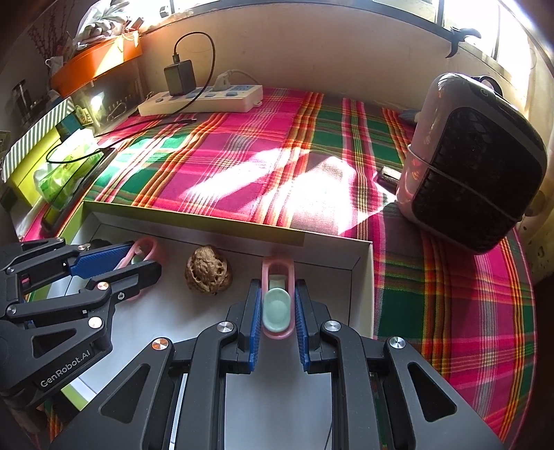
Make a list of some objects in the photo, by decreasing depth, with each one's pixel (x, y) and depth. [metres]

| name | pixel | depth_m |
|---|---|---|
| black power adapter | [179, 76] | 0.271 |
| white power strip | [241, 98] | 0.266 |
| brown walnut | [207, 271] | 0.111 |
| white shallow box | [279, 406] | 0.089 |

